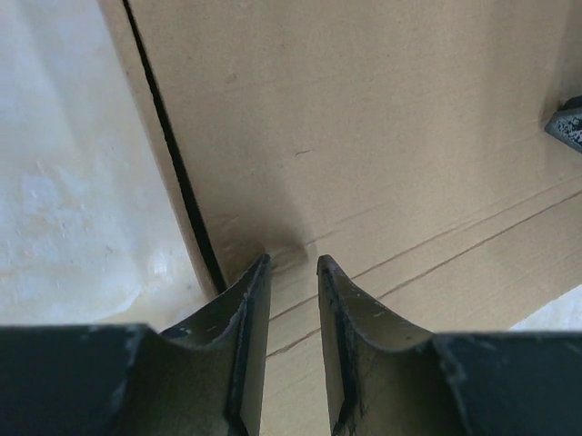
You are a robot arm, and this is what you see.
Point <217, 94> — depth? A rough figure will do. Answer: Looks like 6 in.
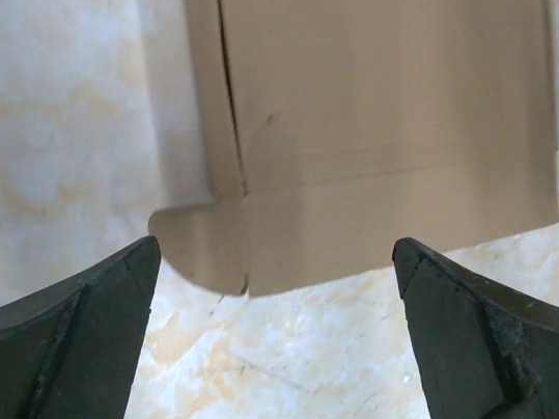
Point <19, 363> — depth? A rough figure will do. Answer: Looks like 3 in.
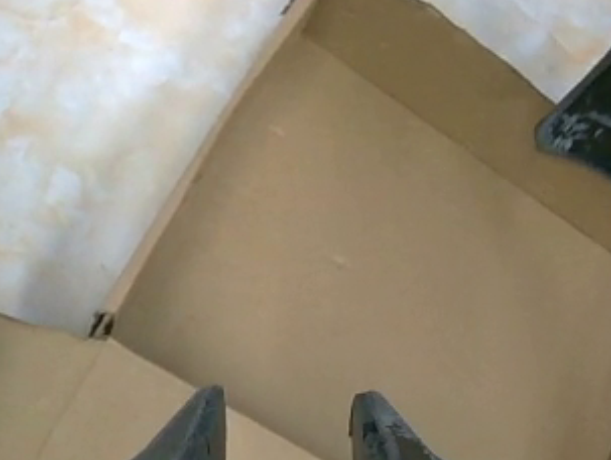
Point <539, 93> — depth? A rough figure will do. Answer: Looks like 14 in.
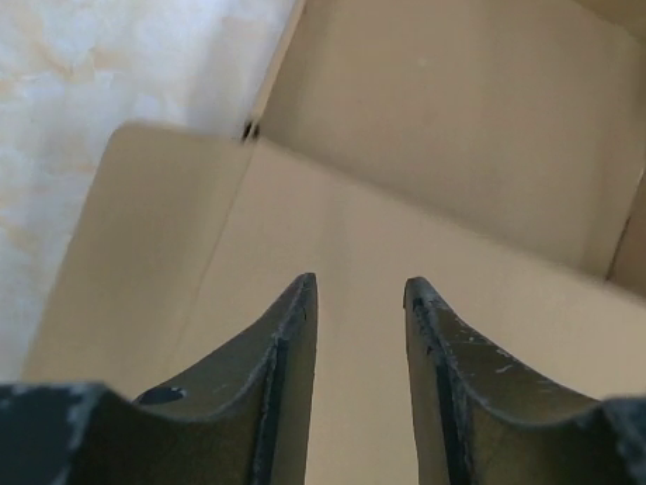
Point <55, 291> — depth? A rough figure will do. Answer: Looks like 10 in.
